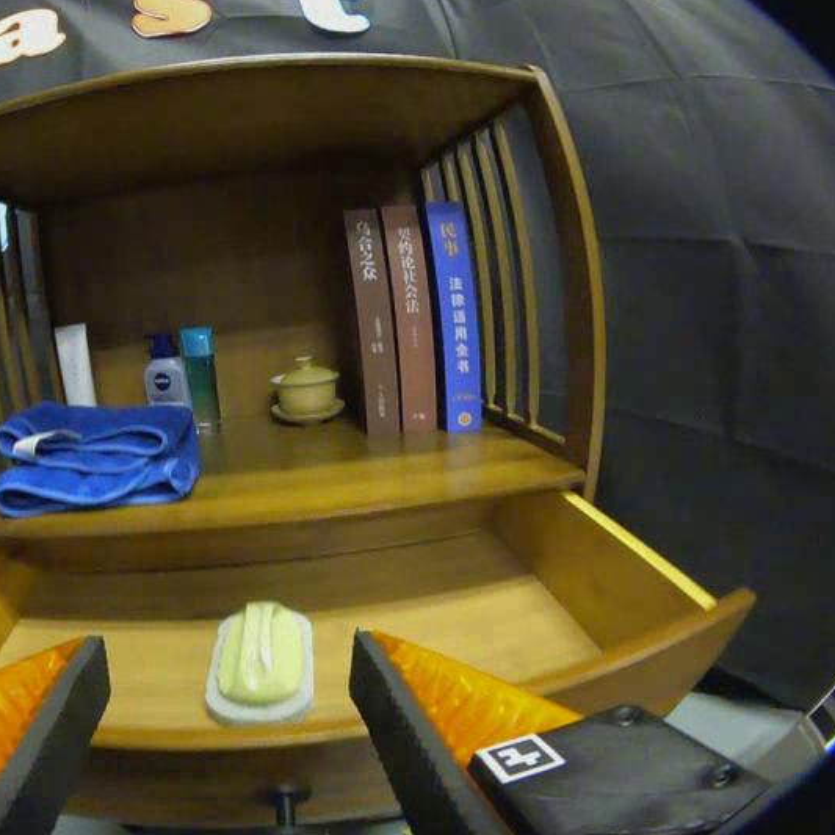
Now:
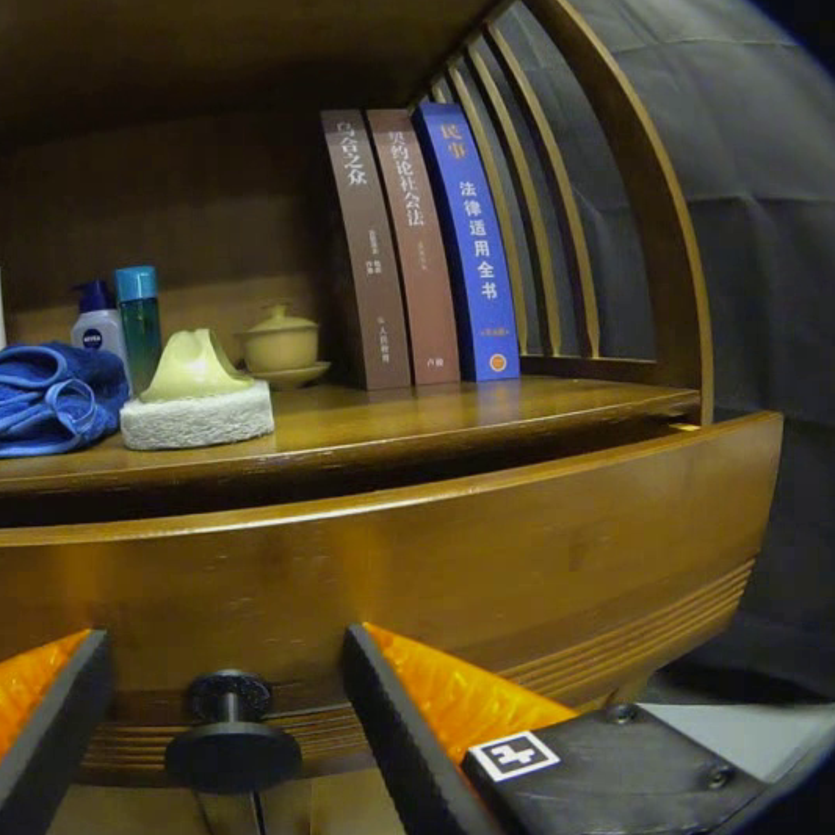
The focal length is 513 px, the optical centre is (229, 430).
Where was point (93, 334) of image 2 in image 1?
[162, 377]
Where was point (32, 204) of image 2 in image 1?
[100, 257]
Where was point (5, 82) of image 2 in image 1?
[75, 168]
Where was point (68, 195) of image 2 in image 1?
[131, 250]
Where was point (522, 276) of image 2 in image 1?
[491, 339]
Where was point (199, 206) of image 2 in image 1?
[242, 264]
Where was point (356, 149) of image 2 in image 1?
[370, 247]
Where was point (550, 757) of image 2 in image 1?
on the gripper
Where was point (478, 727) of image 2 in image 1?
on the gripper
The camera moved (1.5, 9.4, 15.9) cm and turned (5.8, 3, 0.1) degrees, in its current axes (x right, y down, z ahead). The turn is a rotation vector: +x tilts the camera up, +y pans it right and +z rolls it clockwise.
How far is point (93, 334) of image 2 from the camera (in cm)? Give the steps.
In image 1: (162, 377)
Lens distortion: too large to triangulate
Depth ≈ 47.9 cm
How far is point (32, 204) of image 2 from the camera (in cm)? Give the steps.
In image 1: (100, 257)
Lens distortion: too large to triangulate
Depth ≈ 50.8 cm
